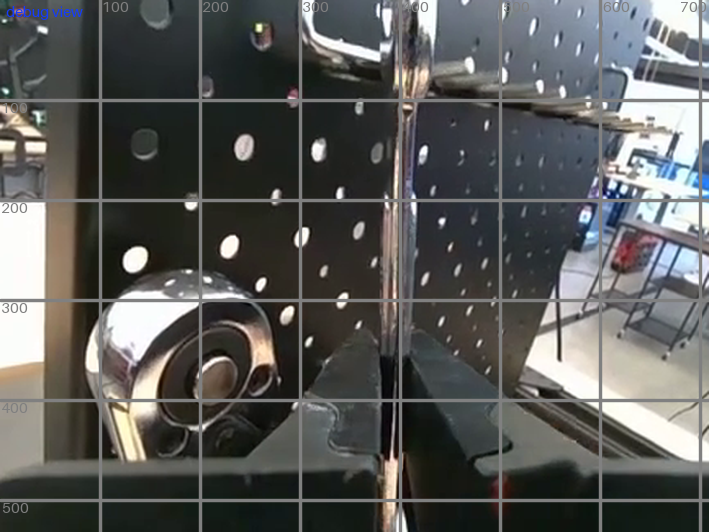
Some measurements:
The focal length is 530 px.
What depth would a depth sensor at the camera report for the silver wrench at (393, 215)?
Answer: 8.8 centimetres
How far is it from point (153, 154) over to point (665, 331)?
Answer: 404.0 centimetres
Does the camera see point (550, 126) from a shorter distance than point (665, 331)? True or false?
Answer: true
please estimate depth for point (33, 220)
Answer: 116.5 centimetres
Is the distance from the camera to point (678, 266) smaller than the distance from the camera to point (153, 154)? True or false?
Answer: false
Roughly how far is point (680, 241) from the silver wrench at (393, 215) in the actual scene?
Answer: 384.5 centimetres
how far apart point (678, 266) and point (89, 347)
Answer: 417.1 centimetres
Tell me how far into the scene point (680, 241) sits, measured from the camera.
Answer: 334.5 centimetres
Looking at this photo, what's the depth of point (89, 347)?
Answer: 11.0 centimetres
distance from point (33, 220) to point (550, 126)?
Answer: 122.3 centimetres
